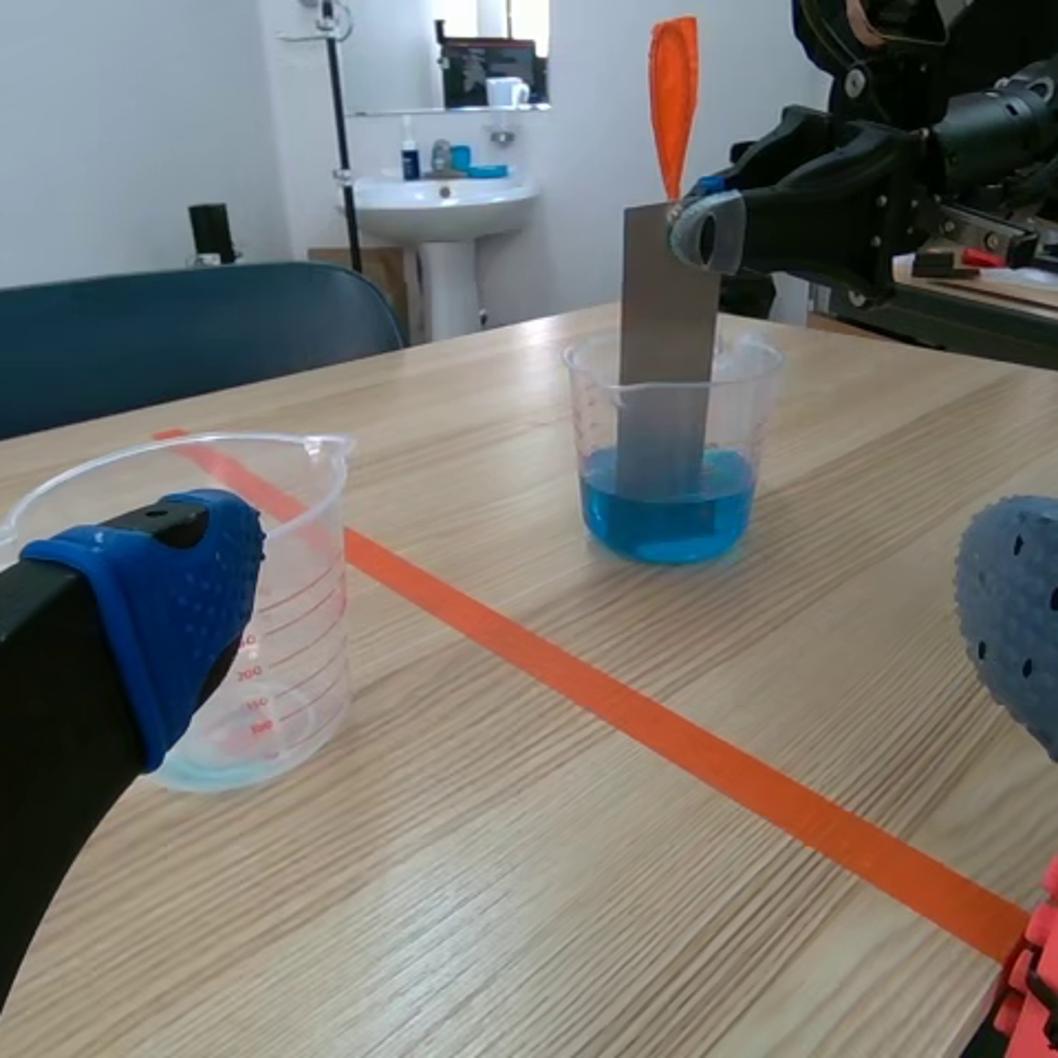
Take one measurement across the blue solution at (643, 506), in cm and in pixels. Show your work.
Physical size ≈ 7.4 cm
Edges: (583, 506), (750, 506)
Size in the image = 750 - 583 = 167 px
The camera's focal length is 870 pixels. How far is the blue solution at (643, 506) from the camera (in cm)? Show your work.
Depth = focal length * physical size / size in the image = 870 * 7.4 / 167 = 38.6 cm
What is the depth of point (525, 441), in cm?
53.2
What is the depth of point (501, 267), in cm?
276.8
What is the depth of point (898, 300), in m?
0.91
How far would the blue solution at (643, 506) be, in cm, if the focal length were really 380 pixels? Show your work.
Depth = focal length * physical size / size in the image = 380 * 7.4 / 167 = 16.8 cm
